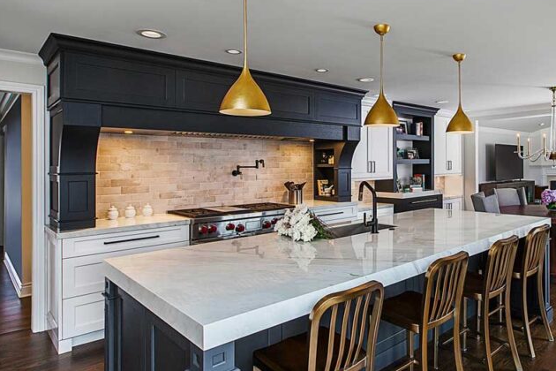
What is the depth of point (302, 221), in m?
2.689
